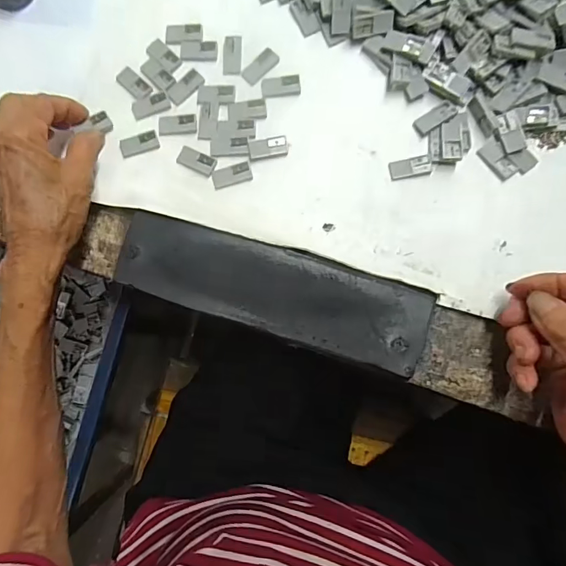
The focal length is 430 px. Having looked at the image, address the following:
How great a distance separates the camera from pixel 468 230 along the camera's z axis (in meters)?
0.317

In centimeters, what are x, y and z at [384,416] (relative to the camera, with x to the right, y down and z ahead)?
(12.1, 16.4, 54.0)

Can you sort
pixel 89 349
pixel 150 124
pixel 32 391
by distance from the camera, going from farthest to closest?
pixel 89 349 → pixel 150 124 → pixel 32 391

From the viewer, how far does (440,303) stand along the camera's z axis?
1.010ft

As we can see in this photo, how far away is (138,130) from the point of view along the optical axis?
316mm

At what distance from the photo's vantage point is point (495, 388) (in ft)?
1.006

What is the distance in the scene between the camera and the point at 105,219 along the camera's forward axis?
308mm

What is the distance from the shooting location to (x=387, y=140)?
1.069 ft

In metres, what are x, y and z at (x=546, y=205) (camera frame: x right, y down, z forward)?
(0.178, -0.052, 0.319)

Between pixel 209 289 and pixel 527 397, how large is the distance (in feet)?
0.737

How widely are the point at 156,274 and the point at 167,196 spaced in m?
0.057

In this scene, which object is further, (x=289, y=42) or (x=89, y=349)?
(x=89, y=349)

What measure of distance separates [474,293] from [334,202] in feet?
0.370

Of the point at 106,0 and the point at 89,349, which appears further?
the point at 89,349

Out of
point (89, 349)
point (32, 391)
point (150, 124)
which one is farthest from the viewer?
point (89, 349)

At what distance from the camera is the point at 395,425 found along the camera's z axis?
1.748ft

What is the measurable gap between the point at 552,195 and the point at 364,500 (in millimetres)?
345

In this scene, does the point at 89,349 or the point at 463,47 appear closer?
the point at 463,47

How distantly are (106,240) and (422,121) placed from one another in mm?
245

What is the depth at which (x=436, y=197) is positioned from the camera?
32.3 centimetres

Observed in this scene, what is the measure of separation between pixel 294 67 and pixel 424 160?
118 millimetres

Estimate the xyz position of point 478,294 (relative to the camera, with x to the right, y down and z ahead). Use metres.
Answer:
(0.129, 0.008, 0.307)

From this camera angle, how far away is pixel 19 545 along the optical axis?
9.54 inches
